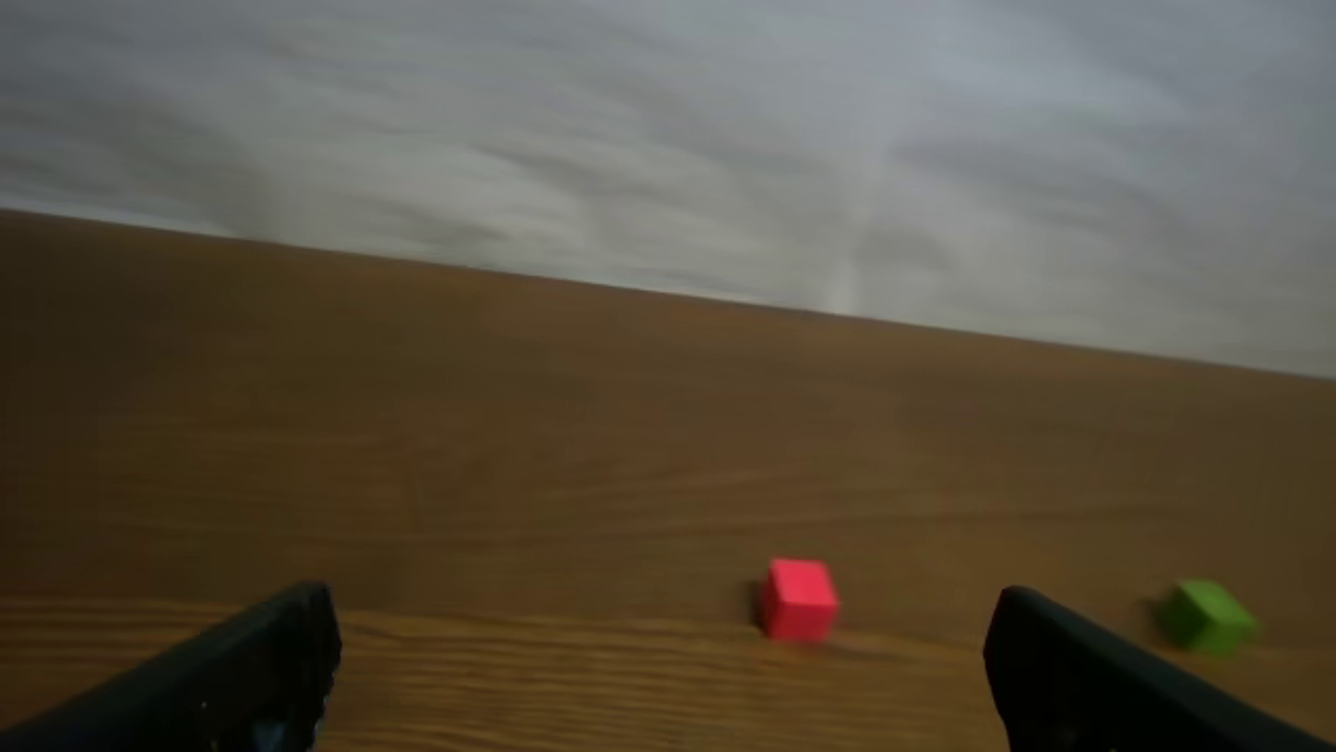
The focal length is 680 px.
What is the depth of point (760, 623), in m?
0.323
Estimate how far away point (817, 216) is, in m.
0.625
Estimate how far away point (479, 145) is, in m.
0.575
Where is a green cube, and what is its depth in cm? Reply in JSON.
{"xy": [1207, 623], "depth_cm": 34.6}
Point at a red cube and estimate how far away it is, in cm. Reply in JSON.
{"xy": [800, 604], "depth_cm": 30.4}
